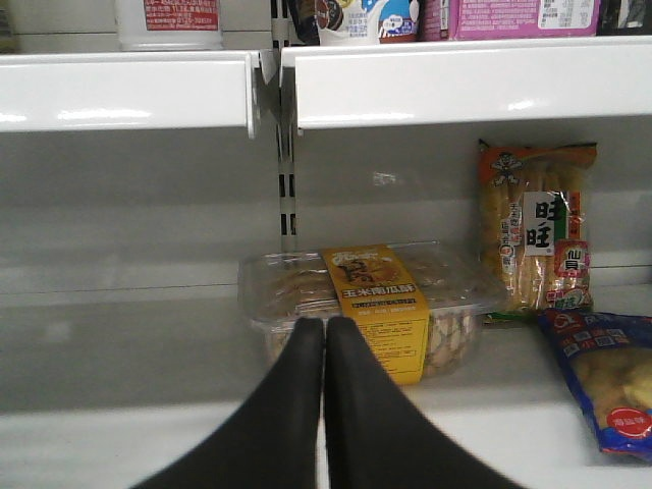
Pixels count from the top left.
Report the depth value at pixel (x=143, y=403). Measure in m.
Roughly 0.451 metres.
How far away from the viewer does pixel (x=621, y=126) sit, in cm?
The depth is 60.1 centimetres.
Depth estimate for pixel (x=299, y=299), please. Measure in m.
Depth: 0.445 metres.
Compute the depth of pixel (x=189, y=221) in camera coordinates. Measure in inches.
23.6 inches, roughly.
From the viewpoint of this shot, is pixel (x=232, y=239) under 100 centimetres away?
Yep
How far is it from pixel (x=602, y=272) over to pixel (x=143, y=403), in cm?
About 57.0 centimetres apart.
